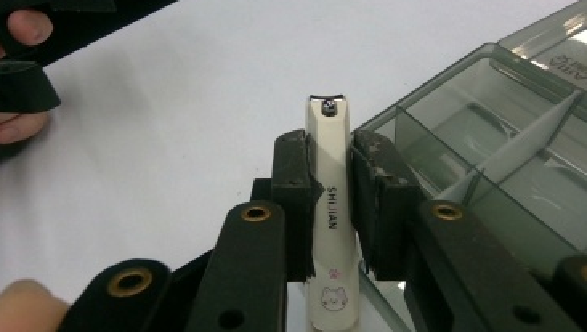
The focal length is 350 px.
**What distance is there between point (300, 31) and the cream nail clipper at pixel (329, 217)? Use cm. A rough figure will do.**
About 22 cm, straight-line.

**What distance is there between point (350, 278) and point (473, 119)? Use cm. A rough figure will do.**
About 15 cm, straight-line.

**What distance is there between point (223, 0) and point (332, 124)? Use cm. A rough figure will do.**
About 28 cm, straight-line.

**What distance is there between point (531, 39) and point (177, 50)? Use cm. A rough figure will do.**
About 27 cm, straight-line.

